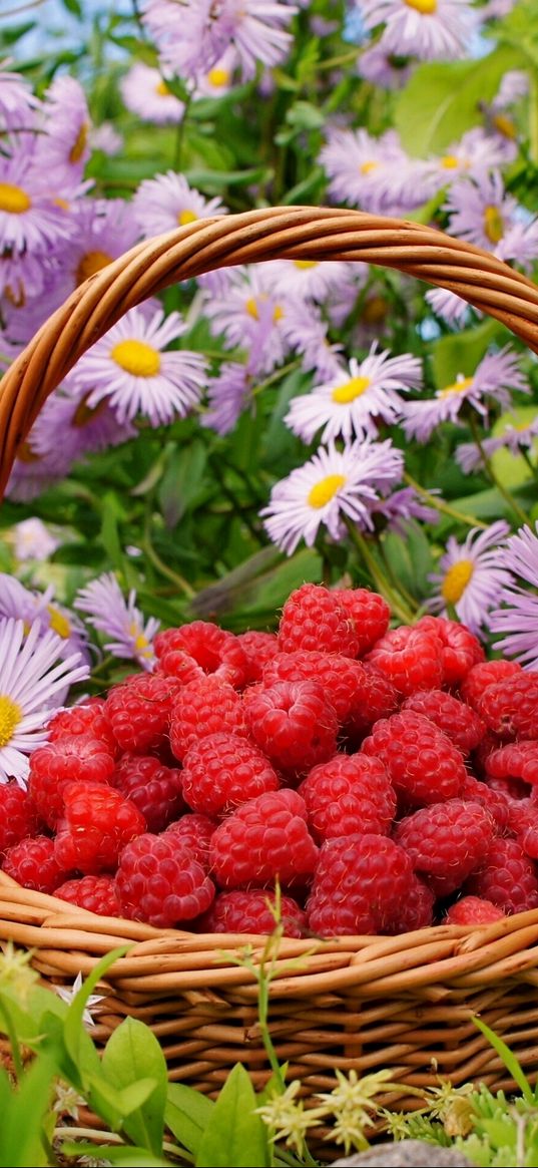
Where along the depth axis is the red raspberry near (263, 842), counting from the camera?
Options: 39.6 cm | 23.2 cm | 13.6 cm | 8.0 cm
39.6 cm
open gripper how much for the red raspberry near (263, 842)?
1.9 cm
